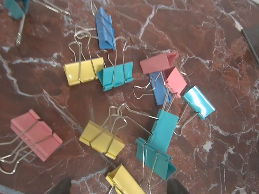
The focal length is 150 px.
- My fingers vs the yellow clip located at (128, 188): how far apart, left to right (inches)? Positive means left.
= -0.4
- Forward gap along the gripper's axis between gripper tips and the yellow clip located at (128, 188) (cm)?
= 4.4
